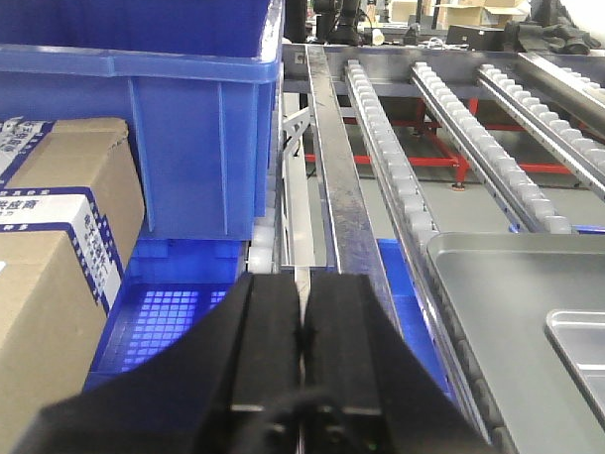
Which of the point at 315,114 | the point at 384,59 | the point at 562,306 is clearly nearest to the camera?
the point at 562,306

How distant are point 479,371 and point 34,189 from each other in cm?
31.2

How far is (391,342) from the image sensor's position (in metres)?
0.092

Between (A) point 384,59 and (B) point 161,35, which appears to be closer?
(B) point 161,35

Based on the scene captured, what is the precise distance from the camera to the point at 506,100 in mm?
922

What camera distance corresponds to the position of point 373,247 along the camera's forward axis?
40.8 cm

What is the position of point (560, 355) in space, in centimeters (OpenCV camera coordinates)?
(18.0, 8.9, 35.2)

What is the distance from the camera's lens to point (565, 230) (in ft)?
1.642

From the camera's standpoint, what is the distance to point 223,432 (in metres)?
0.074

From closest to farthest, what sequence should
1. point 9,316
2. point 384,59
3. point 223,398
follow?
point 223,398 → point 9,316 → point 384,59

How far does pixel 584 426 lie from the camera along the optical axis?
0.305 metres

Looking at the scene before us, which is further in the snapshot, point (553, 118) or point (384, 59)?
point (384, 59)

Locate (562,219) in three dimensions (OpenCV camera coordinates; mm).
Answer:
(270, -8, 517)

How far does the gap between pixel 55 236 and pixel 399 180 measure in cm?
39.3

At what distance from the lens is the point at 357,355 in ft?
0.285

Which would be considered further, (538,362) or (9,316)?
(538,362)

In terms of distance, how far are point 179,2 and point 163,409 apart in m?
0.754

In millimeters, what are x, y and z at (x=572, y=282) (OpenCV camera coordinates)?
(223, 45, 414)

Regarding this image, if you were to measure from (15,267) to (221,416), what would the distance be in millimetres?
233

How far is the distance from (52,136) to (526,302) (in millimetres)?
384

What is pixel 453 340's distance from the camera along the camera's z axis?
14.34 inches

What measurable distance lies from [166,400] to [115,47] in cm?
78.6

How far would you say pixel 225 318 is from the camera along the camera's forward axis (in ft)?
0.319
